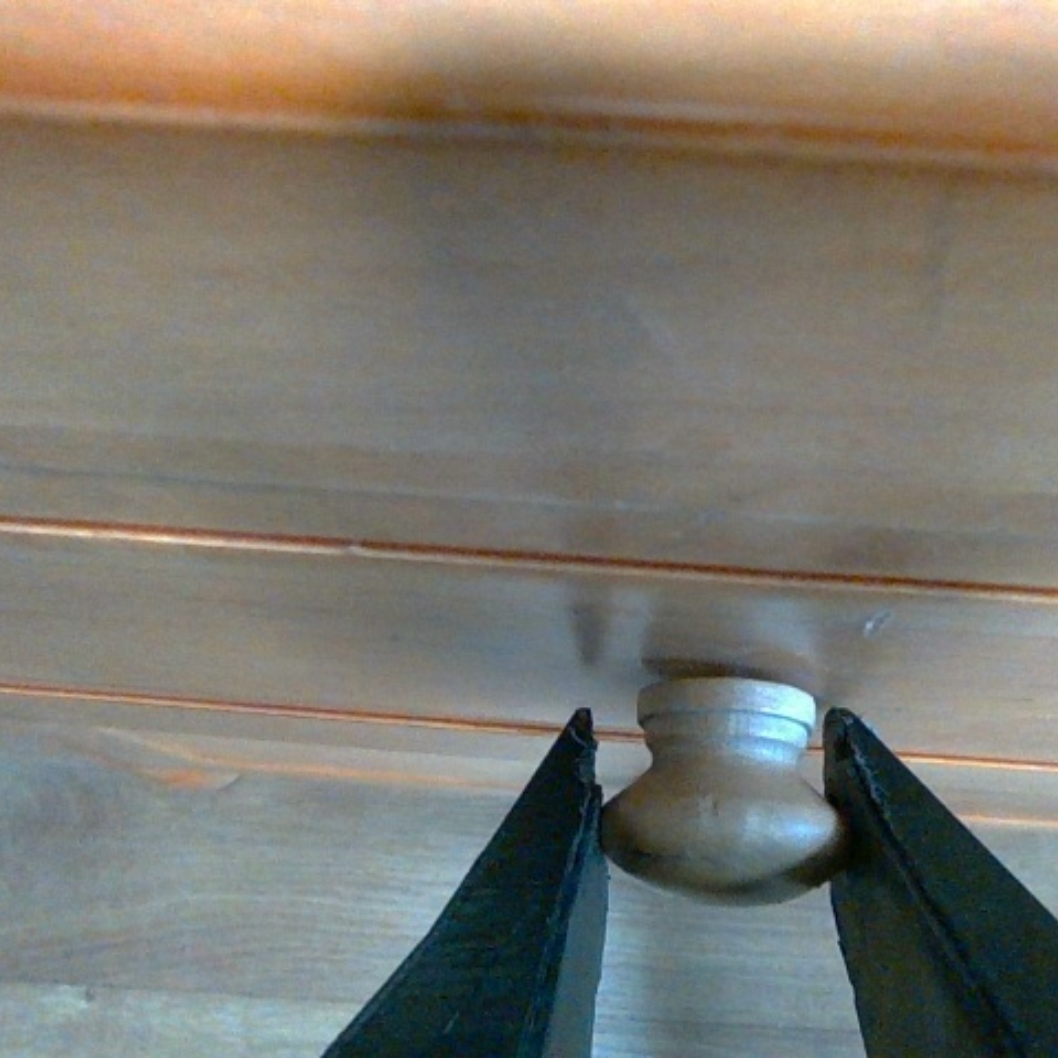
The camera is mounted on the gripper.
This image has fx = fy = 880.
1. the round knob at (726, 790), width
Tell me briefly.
Something like 0.019 m.
